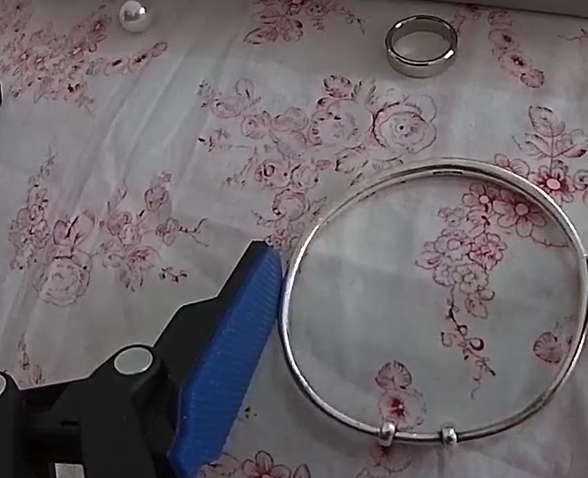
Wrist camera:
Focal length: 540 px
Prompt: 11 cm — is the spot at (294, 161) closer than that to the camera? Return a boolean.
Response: False

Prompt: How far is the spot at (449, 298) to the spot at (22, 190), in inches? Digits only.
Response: 5.3

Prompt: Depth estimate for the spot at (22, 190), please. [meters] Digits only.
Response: 0.164

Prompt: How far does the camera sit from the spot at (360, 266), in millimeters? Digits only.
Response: 128

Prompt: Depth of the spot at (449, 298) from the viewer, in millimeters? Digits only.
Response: 120

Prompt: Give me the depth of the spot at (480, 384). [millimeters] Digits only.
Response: 110

